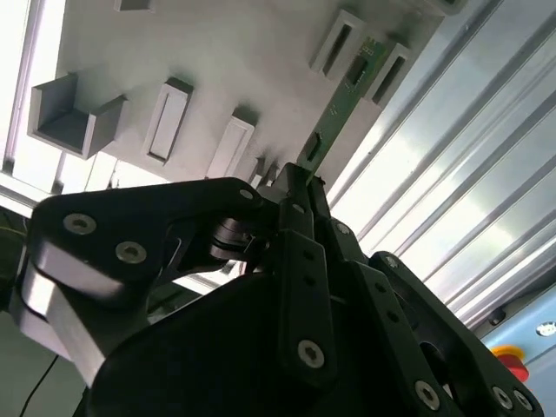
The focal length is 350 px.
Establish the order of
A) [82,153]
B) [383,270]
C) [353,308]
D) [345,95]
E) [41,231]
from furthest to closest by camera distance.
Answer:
[82,153] → [345,95] → [383,270] → [353,308] → [41,231]

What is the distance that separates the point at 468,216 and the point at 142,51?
271 millimetres

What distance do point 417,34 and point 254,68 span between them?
10.1 centimetres

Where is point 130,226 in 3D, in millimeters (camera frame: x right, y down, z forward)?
(-34, 5, 81)

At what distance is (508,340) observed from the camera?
0.998 feet

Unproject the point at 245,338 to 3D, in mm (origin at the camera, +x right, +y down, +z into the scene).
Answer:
(-6, 27, 71)

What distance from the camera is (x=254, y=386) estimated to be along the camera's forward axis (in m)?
0.06

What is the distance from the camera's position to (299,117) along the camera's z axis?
23.4cm

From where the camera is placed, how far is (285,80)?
22.2 cm

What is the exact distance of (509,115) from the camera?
0.23 metres

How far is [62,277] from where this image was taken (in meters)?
0.07

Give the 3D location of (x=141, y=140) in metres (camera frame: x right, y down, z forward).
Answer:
(-0.098, -0.047, 0.248)

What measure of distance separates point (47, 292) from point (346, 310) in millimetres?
71

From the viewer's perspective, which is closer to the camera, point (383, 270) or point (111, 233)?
point (111, 233)

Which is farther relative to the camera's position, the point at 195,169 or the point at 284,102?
the point at 195,169

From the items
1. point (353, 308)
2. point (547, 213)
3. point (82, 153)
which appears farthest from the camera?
point (547, 213)

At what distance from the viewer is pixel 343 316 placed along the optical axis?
90 mm

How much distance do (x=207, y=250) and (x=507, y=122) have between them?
0.23m

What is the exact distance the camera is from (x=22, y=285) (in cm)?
7.7

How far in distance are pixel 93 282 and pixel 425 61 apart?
0.751ft

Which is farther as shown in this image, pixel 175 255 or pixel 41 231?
pixel 175 255

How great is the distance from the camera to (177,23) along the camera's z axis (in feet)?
0.68

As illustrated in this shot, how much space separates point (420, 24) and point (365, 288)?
180mm
